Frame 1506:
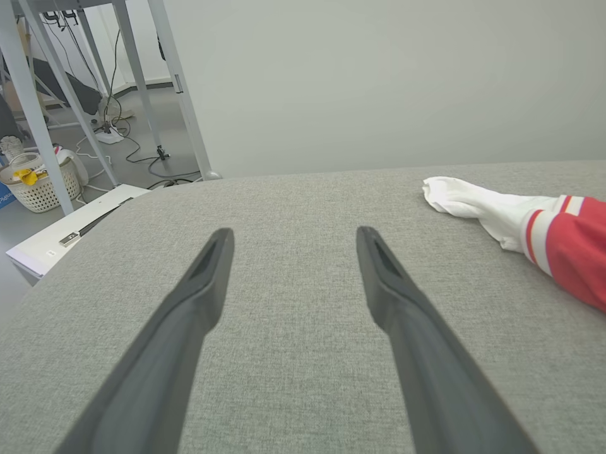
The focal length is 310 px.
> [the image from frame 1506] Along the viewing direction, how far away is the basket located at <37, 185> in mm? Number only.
1022
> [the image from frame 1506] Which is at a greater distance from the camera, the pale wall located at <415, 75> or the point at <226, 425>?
pale wall located at <415, 75>
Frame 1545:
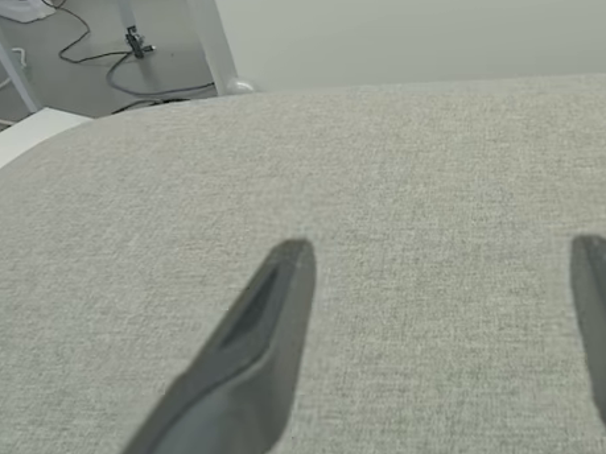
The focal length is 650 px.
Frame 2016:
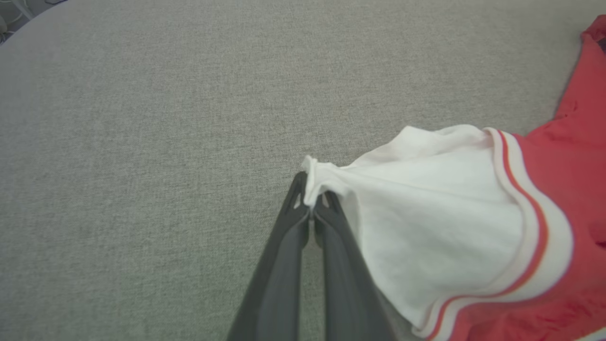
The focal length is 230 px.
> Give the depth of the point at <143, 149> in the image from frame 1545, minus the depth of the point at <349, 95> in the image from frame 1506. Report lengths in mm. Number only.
-159
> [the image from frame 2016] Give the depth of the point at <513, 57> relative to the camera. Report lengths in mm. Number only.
190
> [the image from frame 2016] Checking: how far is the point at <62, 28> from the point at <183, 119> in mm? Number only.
203
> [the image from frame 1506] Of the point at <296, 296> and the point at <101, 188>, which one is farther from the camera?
point at <101, 188>
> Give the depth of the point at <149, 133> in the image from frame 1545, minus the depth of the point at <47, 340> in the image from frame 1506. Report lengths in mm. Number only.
145
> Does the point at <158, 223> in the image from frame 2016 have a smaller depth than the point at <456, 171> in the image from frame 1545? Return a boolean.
true
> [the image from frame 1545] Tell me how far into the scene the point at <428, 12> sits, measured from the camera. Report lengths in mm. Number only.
521
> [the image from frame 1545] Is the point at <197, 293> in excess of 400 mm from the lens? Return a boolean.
false
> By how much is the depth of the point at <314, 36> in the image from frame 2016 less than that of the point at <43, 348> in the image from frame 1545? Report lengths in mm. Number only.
42
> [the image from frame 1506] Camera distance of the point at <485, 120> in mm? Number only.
510
